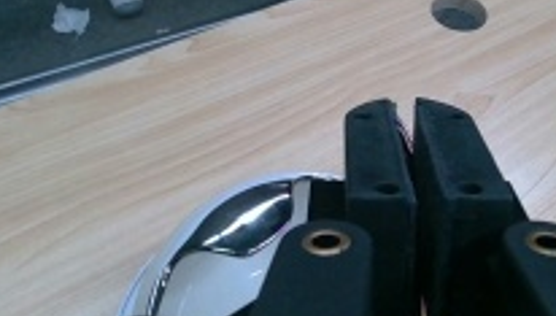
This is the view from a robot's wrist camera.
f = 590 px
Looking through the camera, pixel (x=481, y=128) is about 42 cm away.
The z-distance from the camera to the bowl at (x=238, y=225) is 24 cm.
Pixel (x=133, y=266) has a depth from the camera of 37 cm.
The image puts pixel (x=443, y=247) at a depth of 8 cm.
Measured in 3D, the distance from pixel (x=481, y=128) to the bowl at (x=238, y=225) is 24 cm.
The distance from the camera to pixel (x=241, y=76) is 45 cm.
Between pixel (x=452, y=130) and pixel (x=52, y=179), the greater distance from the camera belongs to pixel (x=52, y=179).
